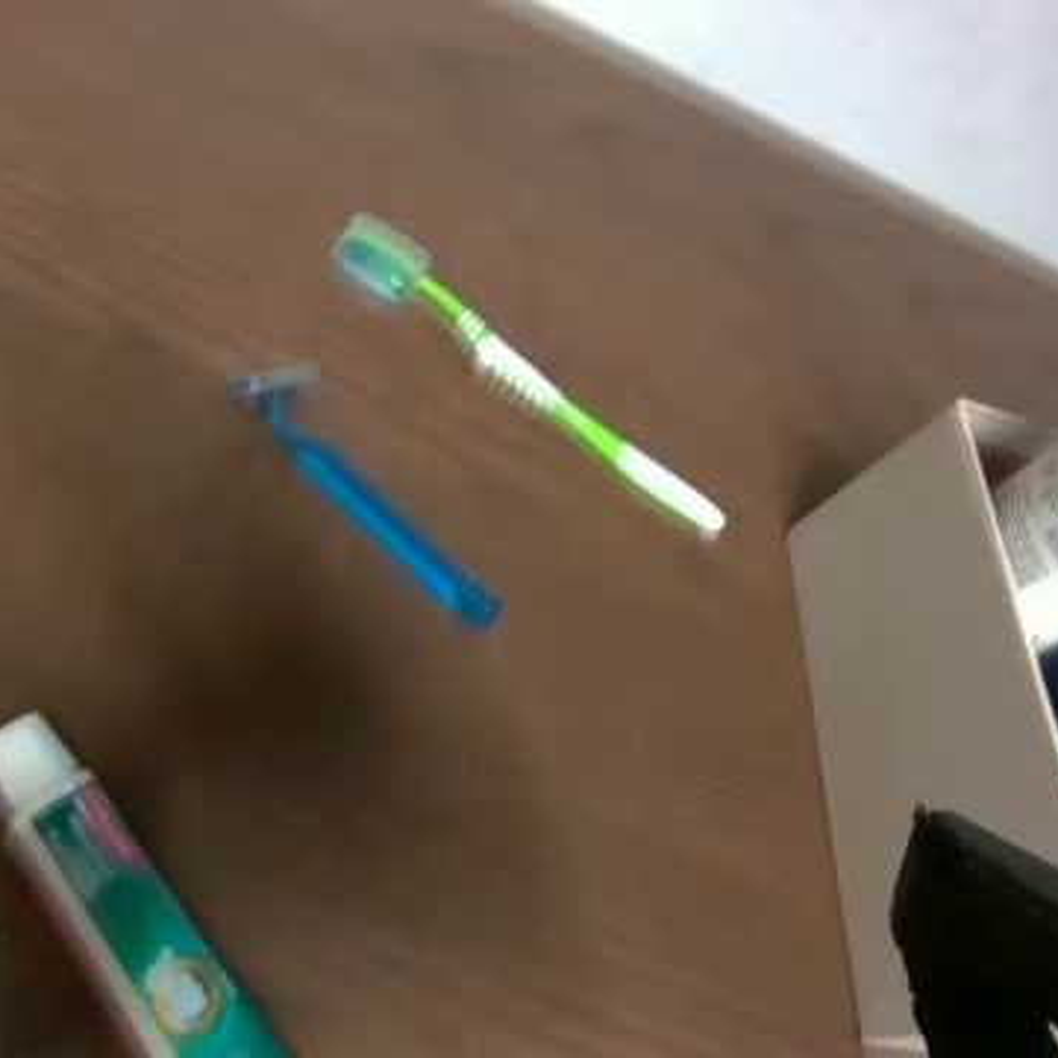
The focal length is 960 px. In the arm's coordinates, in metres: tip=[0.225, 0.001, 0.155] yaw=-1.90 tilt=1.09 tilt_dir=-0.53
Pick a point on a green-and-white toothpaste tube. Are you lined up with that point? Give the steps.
Green-and-white toothpaste tube: at (183, 1012)
Where the gripper would land if lowered vertically: (170, 1034)
Gap right in the image ≈ 0.002 m
Gap up in the image ≈ 0.004 m
Image right, in the arm's axes = (cos(yaw), sin(yaw)) = (cos(-1.90), sin(-1.90)) = (-0.323, -0.946)
Image up, in the arm's axes = (-sin(yaw), cos(yaw)) = (0.946, -0.323)
Move = gap right × image right + gap up × image up = 0.002 × (-0.323, -0.946) + 0.004 × (0.946, -0.323) = (0.003, -0.003) m
Goal = tip + move = (0.225, 0.001) + (0.003, -0.003) = (0.228, -0.002) m
Length of the move = √(0.003² + (-0.003)²) = 0.004 m
Lined up (within 0.02 m)? 0.004 < 0.02, so yes
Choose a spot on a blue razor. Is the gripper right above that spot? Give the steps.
Blue razor: at (268, 386)
Where the gripper would land if lowered vertically: (170, 1034)
Gap right in the image ≈ 0.003 m
Gap up in the image ≈ 0.201 m
Image right, in the arm's axes = (cos(yaw), sin(yaw)) = (cos(-1.90), sin(-1.90)) = (-0.323, -0.946)
Image up, in the arm's axes = (-sin(yaw), cos(yaw)) = (0.946, -0.323)
Move = gap right × image right + gap up × image up = 0.003 × (-0.323, -0.946) + 0.201 × (0.946, -0.323) = (0.189, -0.068) m
Goal = tip + move = (0.225, 0.001) + (0.189, -0.068) = (0.414, -0.067) m
Length of the move = √(0.189² + (-0.068)²) = 0.201 m
Lined up (within 0.02 m)? 0.201 ≥ 0.02, so no
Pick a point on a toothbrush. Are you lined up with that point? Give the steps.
Toothbrush: at (377, 260)
Where the gripper would land if lowered vertically: (170, 1034)
Gap right in the image ≈ 0.037 m
Gap up in the image ≈ 0.273 m
Image right, in the arm's axes = (cos(yaw), sin(yaw)) = (cos(-1.90), sin(-1.90)) = (-0.323, -0.946)
Image up, in the arm's axes = (-sin(yaw), cos(yaw)) = (0.946, -0.323)
Move = gap right × image right + gap up × image up = 0.037 × (-0.323, -0.946) + 0.273 × (0.946, -0.323) = (0.246, -0.123) m
Goal = tip + move = (0.225, 0.001) + (0.246, -0.123) = (0.471, -0.122) m
Length of the move = √(0.246² + (-0.123)²) = 0.275 m
Lined up (within 0.02 m)? 0.275 ≥ 0.02, so no
